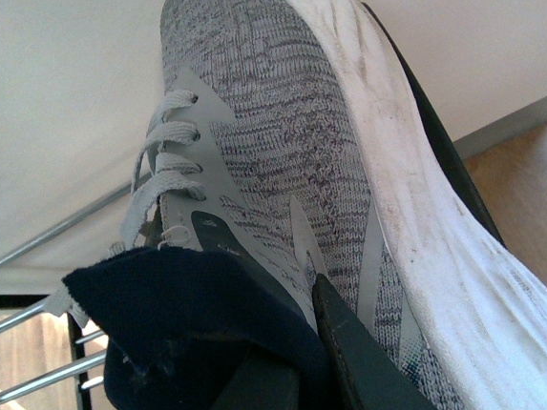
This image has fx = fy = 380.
depth from camera for point <310, 284>
Answer in centimeters.
Around 8.5 centimeters.
Compare the depth of point <370, 292> and point <193, 6>. Which is farther?
Point <193, 6> is deeper.
Can you see whether point <267, 153> or point <158, 336> is farther from the camera?
Point <267, 153> is the more distant one.
What depth would a depth sensor at the camera report for point <180, 152> in centimeters?
It's about 11.3 centimeters away.
If I'm looking through this camera, how far away is point <174, 66> in centimeters?
14.8 centimeters, roughly.
How far would I have to move to get from point <180, 152> to point <310, 284> in a straight line in centimeters?
Somewhere around 5.7 centimeters.
